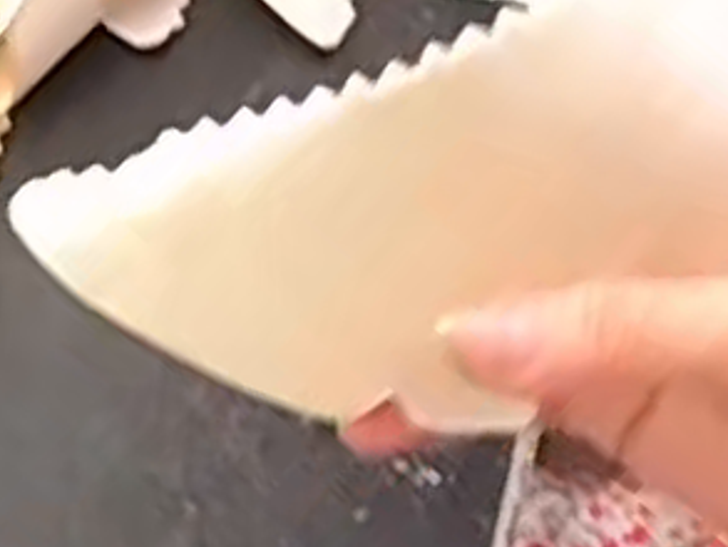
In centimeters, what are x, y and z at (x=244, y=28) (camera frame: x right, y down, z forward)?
(-3.2, -6.5, 43.3)

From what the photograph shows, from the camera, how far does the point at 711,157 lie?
286 millimetres

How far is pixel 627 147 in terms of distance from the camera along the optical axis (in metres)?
0.283

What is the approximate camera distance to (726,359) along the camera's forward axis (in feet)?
0.925

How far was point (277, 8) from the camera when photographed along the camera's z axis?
434 mm

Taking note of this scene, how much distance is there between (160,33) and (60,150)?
0.041 m

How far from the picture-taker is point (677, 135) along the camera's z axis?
28.4 cm

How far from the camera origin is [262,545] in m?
0.401

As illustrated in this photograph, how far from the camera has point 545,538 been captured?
1.581ft

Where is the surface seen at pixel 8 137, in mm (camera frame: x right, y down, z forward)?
(-93, -36, 423)

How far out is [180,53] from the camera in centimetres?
43.3

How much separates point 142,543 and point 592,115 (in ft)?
0.581

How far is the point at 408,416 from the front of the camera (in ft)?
1.015

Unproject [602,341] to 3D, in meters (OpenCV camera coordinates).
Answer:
(0.041, 0.012, 0.284)
